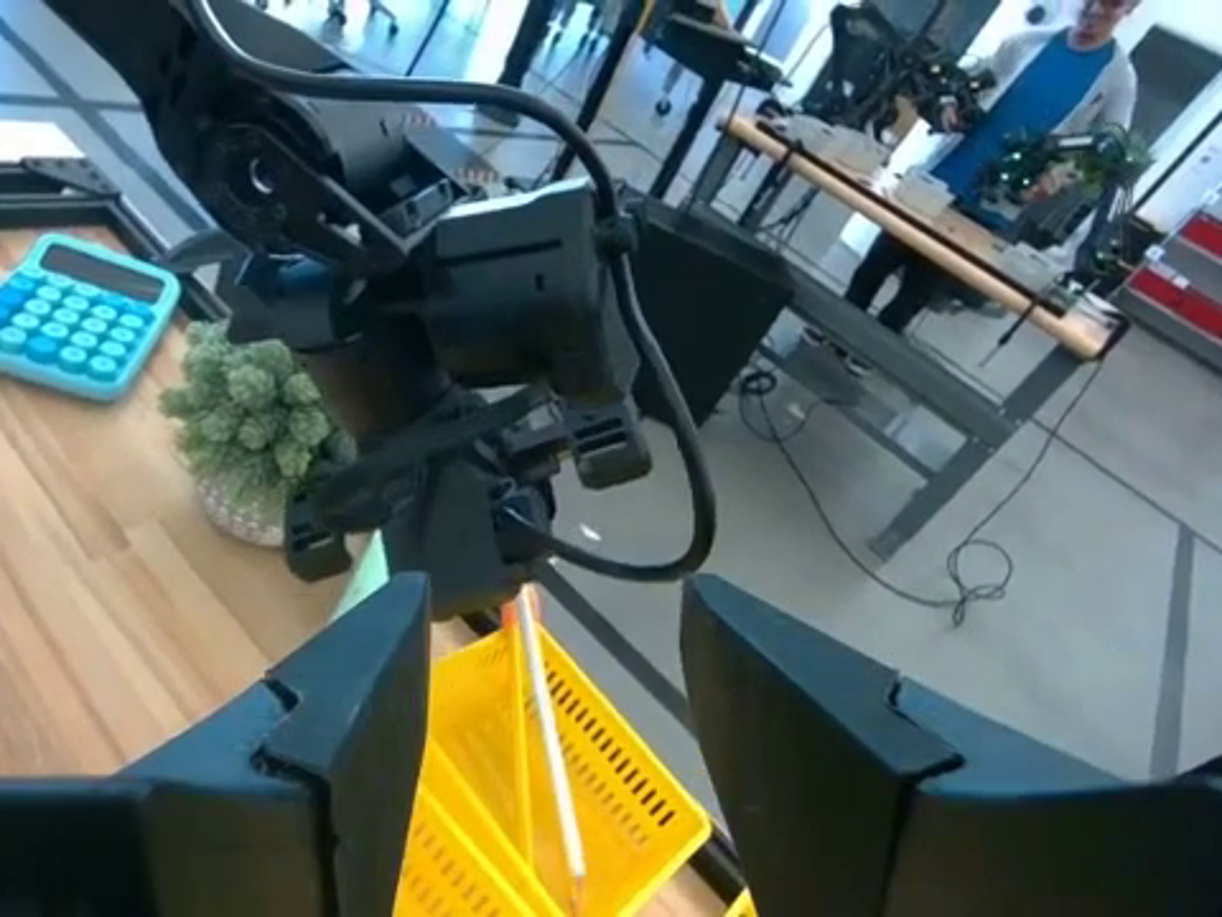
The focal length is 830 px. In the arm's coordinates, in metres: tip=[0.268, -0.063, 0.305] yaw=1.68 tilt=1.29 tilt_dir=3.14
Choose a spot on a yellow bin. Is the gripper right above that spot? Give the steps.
Yellow bin: pixel (484, 867)
Going straight down, the gripper lands: below the picture
Error right in the picture ≈ 0.088 m
Error up in the picture ≈ 0.104 m
Picture right, in the arm's axes = (cos(yaw), sin(yaw)) = (cos(1.68), sin(1.68)) = (-0.109, 0.994)
Picture up, in the arm's axes = (-sin(yaw), cos(yaw)) = (-0.994, -0.109)
Move = error right * picture right + error up * picture up = 0.088 * (-0.109, 0.994) + 0.104 * (-0.994, -0.109) = (-0.113, 0.076) m
New position = tip + move = (0.268, -0.063) + (-0.113, 0.076) = (0.155, 0.013) m
Length of the move = sqrt((-0.113)^2 + 0.076^2) = 0.136 m
Lined up (within 0.02 m)? 0.136 >= 0.02, so no
